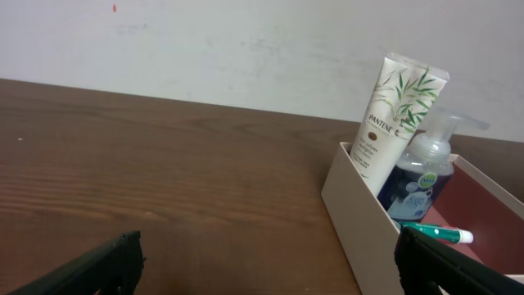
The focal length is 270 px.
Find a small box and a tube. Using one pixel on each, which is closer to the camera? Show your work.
Small box: pixel (476, 207), depth ≈ 34.7 cm
Tube: pixel (410, 84), depth ≈ 26.4 cm
Depths: 26.4 < 34.7
Closer to the camera: tube
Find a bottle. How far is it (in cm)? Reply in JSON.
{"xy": [421, 174], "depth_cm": 31.8}
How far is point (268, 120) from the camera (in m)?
0.586
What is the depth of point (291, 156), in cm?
47.5
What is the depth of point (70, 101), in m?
0.502
